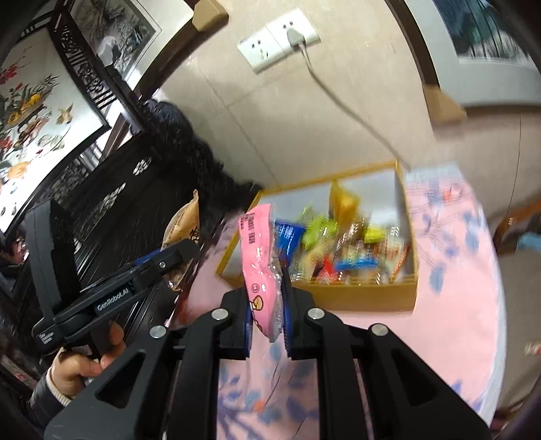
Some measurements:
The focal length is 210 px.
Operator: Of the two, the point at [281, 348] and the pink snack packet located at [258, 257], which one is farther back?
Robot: The point at [281, 348] is the more distant one.
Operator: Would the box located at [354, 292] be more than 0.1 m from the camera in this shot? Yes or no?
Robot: yes
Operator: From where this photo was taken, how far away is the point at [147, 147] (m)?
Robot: I'd estimate 0.514 m.
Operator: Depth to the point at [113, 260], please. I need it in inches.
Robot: Around 16.0 in.
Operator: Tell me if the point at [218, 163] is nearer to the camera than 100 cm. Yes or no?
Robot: yes
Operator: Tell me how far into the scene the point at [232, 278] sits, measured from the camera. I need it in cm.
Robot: 34.2 cm or so.
